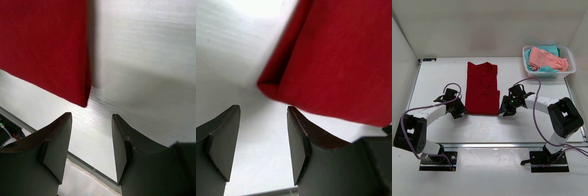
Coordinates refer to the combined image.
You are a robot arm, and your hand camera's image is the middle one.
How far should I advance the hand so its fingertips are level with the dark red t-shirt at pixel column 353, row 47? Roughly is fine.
Roughly 0.05 meters
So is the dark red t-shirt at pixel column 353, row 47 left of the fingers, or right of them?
Right
